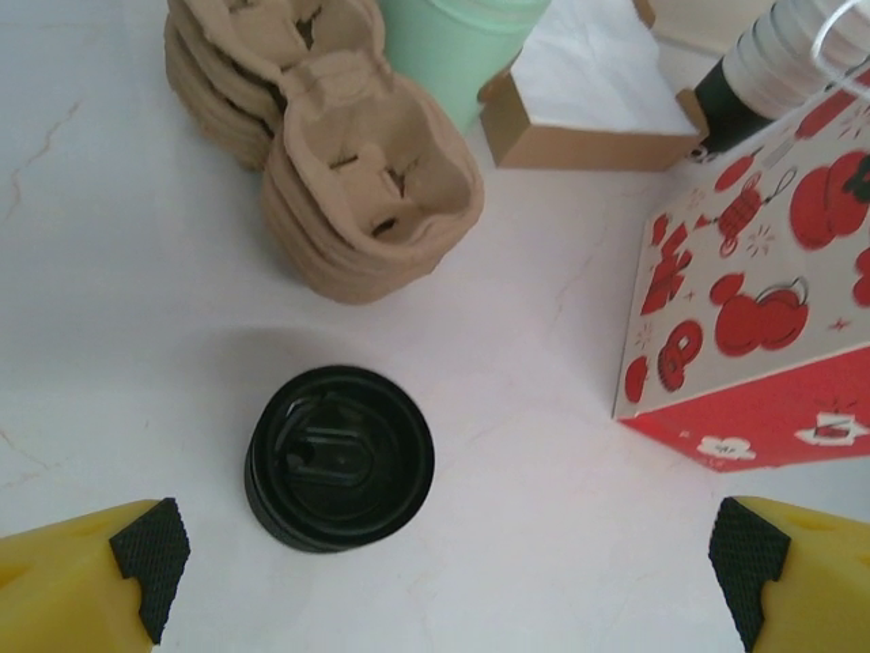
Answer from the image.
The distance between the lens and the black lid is 28.0 centimeters.
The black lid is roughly 9.3 centimeters across.
